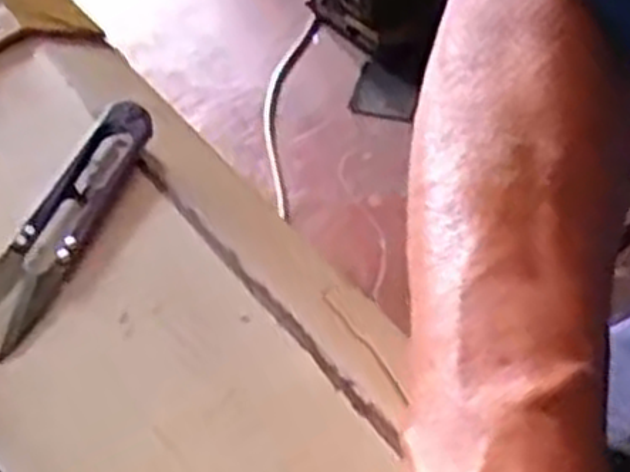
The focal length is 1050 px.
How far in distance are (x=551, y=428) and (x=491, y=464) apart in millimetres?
18

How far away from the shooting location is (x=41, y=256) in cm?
36.0

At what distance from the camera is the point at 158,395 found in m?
0.324

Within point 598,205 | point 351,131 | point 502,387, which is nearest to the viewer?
point 502,387

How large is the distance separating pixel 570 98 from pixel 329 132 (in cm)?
106.5

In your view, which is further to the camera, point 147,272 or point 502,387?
point 147,272

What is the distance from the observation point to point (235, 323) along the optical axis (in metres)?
0.335

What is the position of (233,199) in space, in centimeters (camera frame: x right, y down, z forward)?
(-2.8, -1.3, 36.8)

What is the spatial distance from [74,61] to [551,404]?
251 millimetres

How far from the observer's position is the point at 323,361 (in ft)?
1.063

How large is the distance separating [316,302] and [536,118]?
0.301 feet

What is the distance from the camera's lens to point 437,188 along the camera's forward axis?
315mm

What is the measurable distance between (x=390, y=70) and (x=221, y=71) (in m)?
0.251

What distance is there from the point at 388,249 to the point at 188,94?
0.415m

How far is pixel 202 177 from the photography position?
0.377m

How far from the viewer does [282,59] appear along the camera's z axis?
4.757 ft

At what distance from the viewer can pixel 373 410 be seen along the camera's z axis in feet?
1.025

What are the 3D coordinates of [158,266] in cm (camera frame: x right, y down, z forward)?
(-5.2, 1.0, 35.1)

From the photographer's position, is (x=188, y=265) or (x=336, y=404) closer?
(x=336, y=404)

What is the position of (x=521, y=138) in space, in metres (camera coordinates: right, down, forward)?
(0.062, -0.029, 0.310)

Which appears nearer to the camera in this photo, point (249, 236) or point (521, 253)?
point (521, 253)

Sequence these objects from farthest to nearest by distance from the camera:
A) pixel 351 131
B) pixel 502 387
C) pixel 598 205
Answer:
1. pixel 351 131
2. pixel 598 205
3. pixel 502 387

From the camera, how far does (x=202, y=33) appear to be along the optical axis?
148.2 cm
